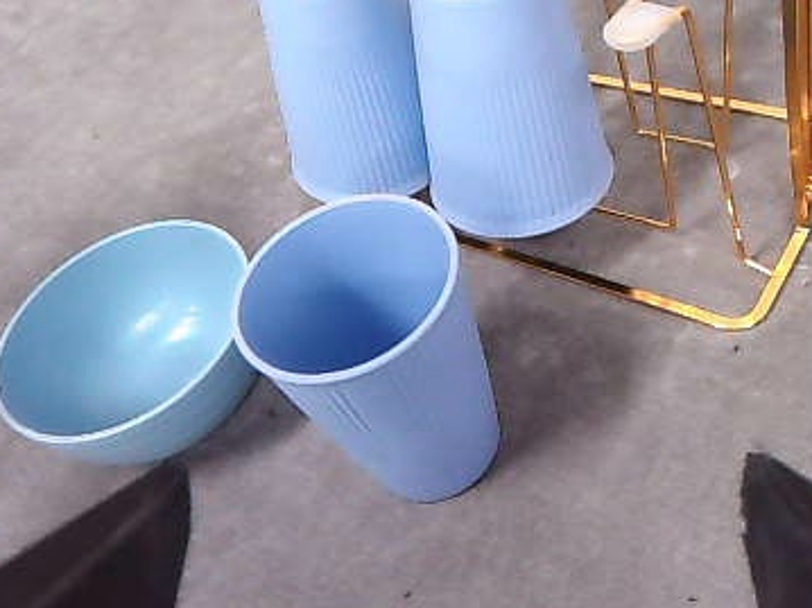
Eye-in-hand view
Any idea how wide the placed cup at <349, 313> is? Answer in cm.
Just about 7.3 cm.
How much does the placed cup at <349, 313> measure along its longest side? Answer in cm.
Roughly 11.6 cm.
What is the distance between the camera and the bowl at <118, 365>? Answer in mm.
Roughly 489 mm.
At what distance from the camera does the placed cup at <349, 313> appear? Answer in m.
It's about 0.401 m away.
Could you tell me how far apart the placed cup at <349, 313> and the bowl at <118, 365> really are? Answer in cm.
Roughly 15.1 cm in a straight line.
